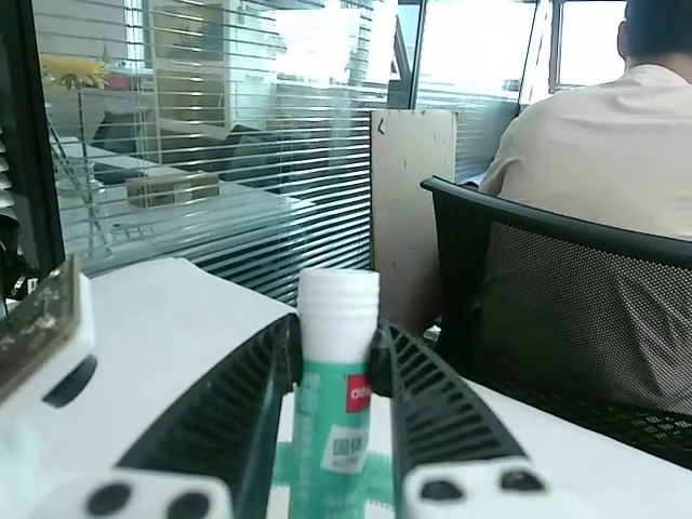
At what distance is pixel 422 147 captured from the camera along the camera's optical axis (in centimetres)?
130.3

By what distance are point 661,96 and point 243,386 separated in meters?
0.845

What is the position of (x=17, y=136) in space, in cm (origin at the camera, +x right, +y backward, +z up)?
(-42.1, -60.5, 15.3)

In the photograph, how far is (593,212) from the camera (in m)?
0.759

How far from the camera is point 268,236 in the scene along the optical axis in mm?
1092

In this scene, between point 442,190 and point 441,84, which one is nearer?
point 442,190

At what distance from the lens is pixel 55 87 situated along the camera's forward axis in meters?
0.710

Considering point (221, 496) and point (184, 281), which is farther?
point (184, 281)

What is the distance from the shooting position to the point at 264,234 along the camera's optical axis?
42.59 inches

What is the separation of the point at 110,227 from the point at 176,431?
82.5 cm

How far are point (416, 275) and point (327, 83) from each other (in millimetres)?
610

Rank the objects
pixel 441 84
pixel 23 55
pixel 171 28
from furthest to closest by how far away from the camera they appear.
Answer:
pixel 441 84, pixel 171 28, pixel 23 55

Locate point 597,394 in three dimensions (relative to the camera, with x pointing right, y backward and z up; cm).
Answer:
(33.7, -68.7, -18.8)

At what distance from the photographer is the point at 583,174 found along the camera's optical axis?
0.771 m

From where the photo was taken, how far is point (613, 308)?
61.1cm

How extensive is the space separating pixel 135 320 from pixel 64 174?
0.936 ft

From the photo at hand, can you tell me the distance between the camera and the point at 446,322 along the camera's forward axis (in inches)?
32.70

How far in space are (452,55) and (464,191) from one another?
1.015m

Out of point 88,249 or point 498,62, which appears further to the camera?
point 498,62

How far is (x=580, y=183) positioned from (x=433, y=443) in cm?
77.5

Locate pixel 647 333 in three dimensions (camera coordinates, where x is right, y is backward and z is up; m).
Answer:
(0.359, -0.606, -0.091)

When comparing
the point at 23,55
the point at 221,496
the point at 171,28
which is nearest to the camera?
the point at 221,496

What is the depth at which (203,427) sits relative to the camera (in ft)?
0.298
